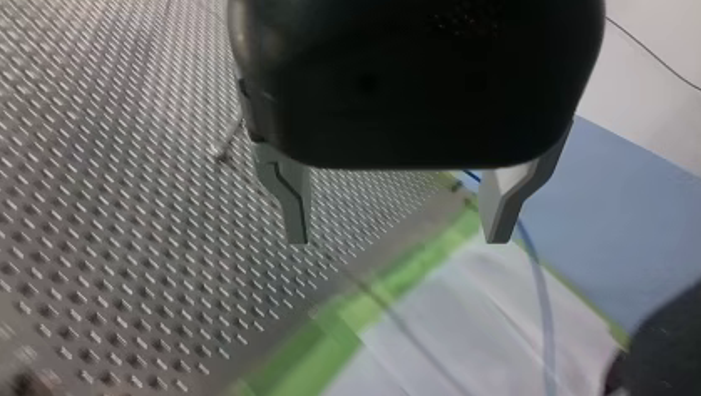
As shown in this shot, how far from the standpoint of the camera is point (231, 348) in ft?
1.207

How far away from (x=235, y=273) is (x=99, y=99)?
0.748 feet

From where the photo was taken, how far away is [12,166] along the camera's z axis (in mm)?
385

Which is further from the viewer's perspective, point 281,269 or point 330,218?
point 330,218

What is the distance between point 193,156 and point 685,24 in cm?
117.5

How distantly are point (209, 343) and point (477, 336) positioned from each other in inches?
12.45

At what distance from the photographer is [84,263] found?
357 mm

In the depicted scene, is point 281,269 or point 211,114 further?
point 211,114

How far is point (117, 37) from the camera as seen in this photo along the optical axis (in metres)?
0.600

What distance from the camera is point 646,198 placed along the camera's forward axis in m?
1.020

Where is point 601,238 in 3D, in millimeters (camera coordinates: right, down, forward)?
(473, 76, 953)

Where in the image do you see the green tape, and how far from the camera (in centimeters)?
(372,303), 49.0 centimeters

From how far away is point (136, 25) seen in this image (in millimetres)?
643

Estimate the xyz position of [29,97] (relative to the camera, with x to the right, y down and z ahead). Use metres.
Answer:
(-0.279, -0.087, 0.450)

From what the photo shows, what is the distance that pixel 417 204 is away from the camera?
69.7cm

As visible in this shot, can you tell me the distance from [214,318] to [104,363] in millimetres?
84

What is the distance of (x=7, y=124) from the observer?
41.3cm

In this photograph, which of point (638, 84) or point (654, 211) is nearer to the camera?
point (654, 211)
